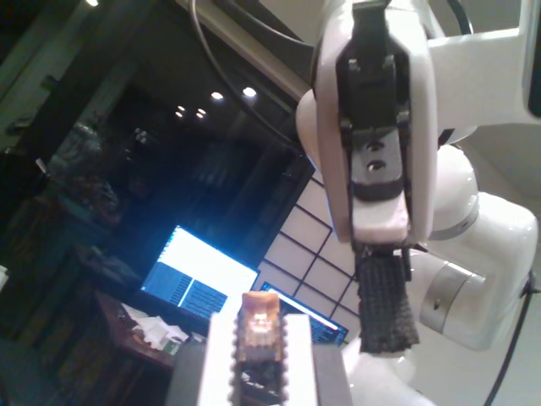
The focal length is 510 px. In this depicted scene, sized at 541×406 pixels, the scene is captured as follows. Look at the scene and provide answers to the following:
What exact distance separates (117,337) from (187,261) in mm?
514

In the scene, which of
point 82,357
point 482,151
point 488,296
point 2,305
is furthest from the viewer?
point 482,151

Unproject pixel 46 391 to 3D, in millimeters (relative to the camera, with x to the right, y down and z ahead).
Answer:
(-743, 607, 1715)

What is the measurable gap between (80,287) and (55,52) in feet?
4.004

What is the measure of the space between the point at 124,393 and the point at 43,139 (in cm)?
143.3

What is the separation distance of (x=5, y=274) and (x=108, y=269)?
1.818 ft

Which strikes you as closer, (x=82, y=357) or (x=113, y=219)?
(x=82, y=357)

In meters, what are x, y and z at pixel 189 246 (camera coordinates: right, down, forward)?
(-0.367, 0.178, 2.318)

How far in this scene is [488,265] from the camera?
0.474m

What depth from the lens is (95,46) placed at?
8.848 feet

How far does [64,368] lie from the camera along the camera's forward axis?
7.108 feet

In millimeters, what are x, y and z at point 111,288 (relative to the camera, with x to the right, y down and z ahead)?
(-863, 441, 2790)

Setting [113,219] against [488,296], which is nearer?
[488,296]

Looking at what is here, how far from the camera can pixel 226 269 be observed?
7.847 feet

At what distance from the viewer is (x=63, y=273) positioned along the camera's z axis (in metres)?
2.742

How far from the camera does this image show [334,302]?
3.067 m

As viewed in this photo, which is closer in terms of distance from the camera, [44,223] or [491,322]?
[491,322]

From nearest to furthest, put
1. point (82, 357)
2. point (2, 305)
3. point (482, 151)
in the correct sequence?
point (82, 357), point (2, 305), point (482, 151)

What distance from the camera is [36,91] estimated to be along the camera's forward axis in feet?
8.698

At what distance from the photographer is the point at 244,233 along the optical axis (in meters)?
3.030

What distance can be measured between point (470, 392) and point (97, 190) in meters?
2.307

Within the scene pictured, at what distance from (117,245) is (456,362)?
1.971m

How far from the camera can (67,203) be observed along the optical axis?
9.040 ft
